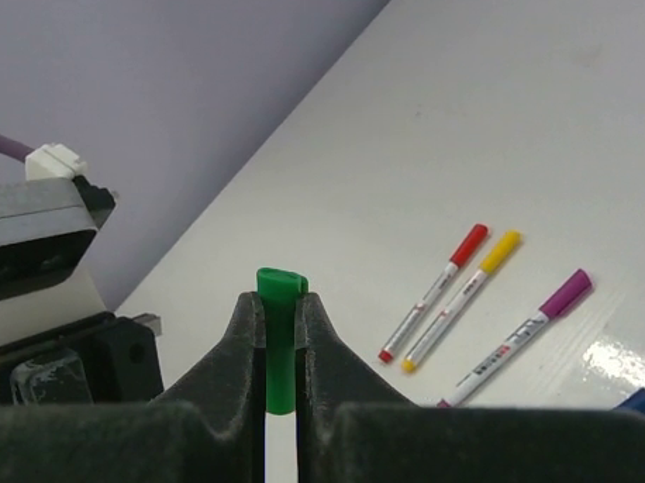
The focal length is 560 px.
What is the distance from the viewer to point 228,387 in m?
0.083

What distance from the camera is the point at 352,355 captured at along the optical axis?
9.9 centimetres

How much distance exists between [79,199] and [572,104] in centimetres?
46.4

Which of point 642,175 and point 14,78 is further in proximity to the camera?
point 14,78

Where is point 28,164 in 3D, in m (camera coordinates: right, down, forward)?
(-0.108, -0.029, 0.196)

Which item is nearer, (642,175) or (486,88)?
(642,175)

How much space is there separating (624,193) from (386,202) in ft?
0.712

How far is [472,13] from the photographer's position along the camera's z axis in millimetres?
697

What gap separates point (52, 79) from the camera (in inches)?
25.42

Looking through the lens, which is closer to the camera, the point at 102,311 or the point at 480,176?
the point at 102,311

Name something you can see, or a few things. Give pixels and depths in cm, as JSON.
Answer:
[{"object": "yellow cap", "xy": [500, 252], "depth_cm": 44.8}, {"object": "red cap", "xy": [471, 242], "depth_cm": 46.9}, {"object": "purple cap", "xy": [566, 293], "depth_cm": 39.5}]

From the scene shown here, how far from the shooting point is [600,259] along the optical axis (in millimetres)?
407

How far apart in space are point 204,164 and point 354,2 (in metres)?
0.340

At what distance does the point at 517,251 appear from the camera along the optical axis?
1.473 feet

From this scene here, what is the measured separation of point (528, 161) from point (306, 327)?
437 mm

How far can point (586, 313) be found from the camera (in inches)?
15.28

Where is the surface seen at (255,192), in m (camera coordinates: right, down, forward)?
(-0.089, -0.065, 0.727)

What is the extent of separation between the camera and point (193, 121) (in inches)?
30.01
